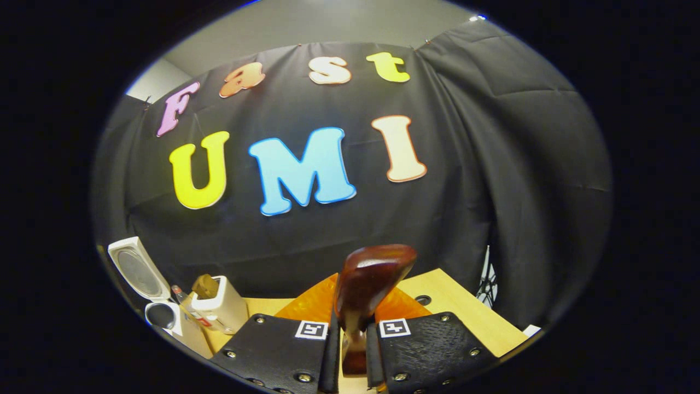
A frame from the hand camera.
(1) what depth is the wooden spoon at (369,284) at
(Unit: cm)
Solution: Depth: 6.1cm.
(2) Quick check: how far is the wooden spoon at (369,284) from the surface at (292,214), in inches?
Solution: Straight line: 21.5in.
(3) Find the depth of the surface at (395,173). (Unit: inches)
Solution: The surface at (395,173) sits about 24.8in away.
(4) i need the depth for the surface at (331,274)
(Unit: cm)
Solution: Around 60.4cm.
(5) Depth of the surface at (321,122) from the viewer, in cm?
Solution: 57.1cm.
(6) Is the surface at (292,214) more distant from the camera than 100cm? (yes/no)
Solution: No
